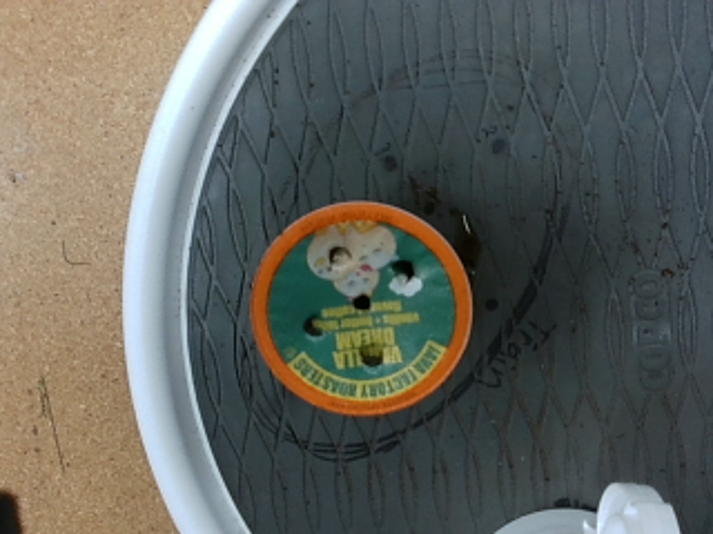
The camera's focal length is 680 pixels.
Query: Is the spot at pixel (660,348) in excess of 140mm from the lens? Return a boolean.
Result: true
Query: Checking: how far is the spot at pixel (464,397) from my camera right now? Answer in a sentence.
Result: The camera is separated from the spot at pixel (464,397) by 204mm.
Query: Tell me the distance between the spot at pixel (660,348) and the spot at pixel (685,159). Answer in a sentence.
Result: The distance of the spot at pixel (660,348) from the spot at pixel (685,159) is about 54mm.
